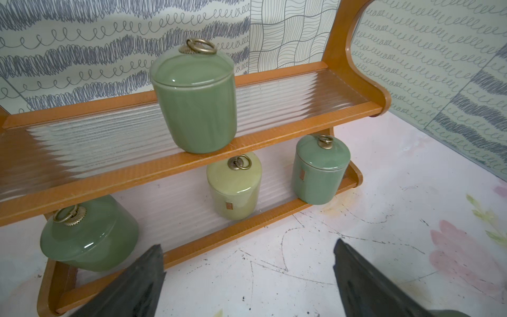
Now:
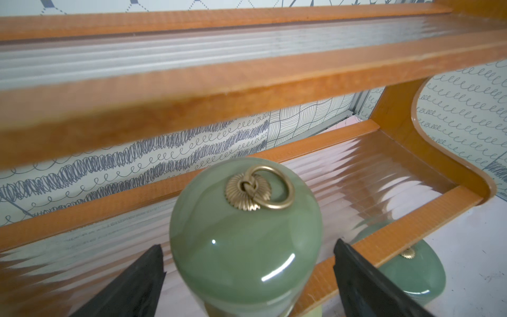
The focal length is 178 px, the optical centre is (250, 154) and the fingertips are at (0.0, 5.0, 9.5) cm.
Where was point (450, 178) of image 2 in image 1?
[366, 98]
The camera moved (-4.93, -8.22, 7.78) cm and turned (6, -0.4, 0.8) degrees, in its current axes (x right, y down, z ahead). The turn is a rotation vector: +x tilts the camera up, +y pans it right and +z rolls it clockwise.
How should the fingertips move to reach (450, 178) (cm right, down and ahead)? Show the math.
Match in image 1: (366, 98)
Lens distortion: small
With the camera's turn undone = (366, 98) rotated by (-6, 0.4, -0.8) degrees = (364, 116)
Parallax in x = 364 - 450 = -86 px
Pixels from centre = 364 - 250 = 114 px
Depth = (focal length * move right - pixels from centre * move ahead) / parallax = (178 * (-4.93) - 114 * 7.78) / (-86) = (-877.54 - 886.92) / (-86) = -1764.46 / (-86) = 20.5 cm
Right of the camera ≈ 23.2 cm
Down from the camera ≈ 2.7 cm
From the fingertips = (right, down, depth) - fingertips = (23.2, 2.7, 20.5) - (0.0, 5.0, 9.5) = (23.2, -2.3, 11.0) cm
Between the fingers? no
